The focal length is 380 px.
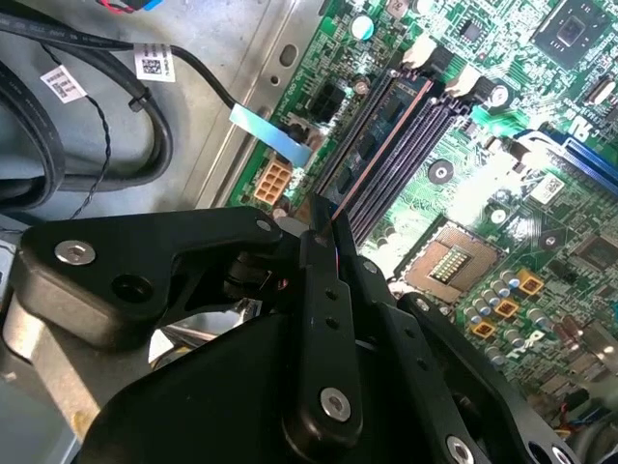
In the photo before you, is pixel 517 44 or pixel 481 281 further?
pixel 481 281

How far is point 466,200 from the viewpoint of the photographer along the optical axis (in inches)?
7.29

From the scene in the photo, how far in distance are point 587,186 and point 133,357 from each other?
207 millimetres

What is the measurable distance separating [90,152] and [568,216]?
0.24 m

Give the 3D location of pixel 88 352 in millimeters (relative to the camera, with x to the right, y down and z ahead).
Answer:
(-38, 21, 66)

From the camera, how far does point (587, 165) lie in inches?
6.58

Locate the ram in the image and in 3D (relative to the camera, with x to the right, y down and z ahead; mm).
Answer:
(380, 141), at (31, -39, 164)

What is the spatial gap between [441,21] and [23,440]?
239 mm

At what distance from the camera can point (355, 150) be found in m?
0.17

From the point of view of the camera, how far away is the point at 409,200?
184 mm

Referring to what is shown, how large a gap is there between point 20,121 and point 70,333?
11.4cm

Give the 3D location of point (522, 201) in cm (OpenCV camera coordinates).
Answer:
(10.5, -1.5, 18.6)

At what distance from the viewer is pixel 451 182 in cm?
18.0

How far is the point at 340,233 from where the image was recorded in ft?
0.45

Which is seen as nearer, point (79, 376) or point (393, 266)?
point (79, 376)

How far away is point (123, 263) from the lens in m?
0.07

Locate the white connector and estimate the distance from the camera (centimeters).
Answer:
(275, 180), 16.5 centimeters

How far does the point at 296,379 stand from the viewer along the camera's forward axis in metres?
0.07

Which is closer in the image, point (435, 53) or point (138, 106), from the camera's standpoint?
point (435, 53)
